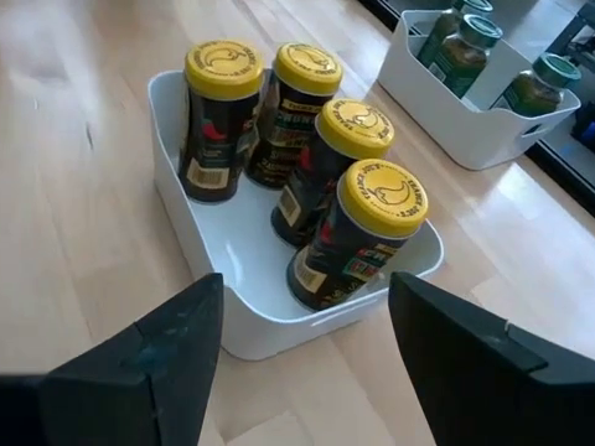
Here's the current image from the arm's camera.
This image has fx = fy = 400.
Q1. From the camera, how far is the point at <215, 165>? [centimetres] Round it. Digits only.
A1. 28

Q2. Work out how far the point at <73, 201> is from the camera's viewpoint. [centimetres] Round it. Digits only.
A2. 29

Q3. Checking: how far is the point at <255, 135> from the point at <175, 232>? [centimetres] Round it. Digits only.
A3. 10

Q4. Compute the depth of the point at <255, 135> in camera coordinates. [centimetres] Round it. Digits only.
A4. 32

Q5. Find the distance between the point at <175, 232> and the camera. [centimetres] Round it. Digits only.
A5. 30

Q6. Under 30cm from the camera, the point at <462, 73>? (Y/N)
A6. N

